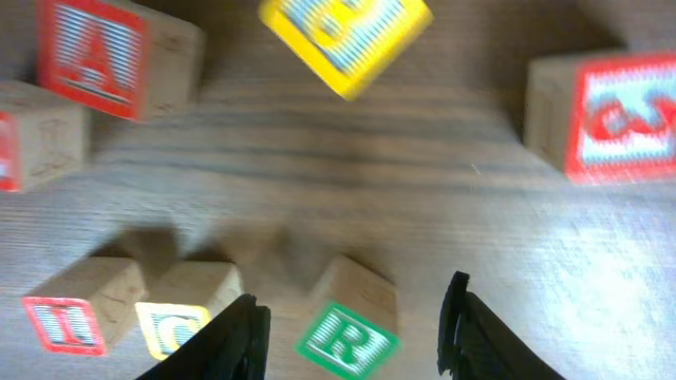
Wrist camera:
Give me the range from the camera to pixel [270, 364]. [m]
0.176 m.

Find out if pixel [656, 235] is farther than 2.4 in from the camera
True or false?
True.

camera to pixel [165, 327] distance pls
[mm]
135 mm.

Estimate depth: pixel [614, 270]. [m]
0.132 m.

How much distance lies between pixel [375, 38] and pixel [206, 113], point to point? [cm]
7.5 cm.

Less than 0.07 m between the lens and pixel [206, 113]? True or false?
False.

